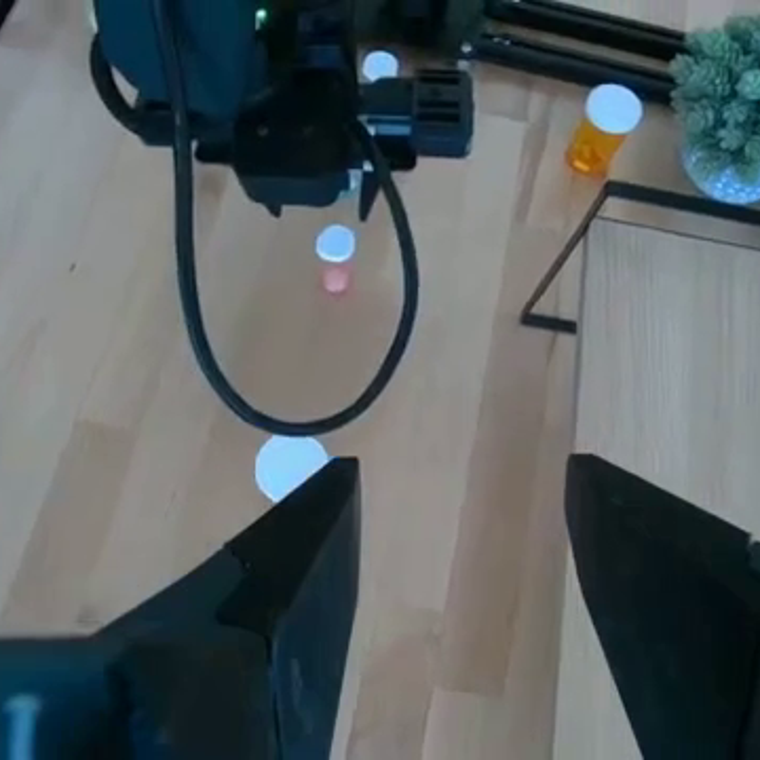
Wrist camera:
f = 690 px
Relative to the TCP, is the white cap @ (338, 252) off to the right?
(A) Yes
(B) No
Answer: (B)
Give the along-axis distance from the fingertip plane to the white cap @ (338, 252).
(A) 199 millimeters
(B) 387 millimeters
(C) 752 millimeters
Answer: (B)
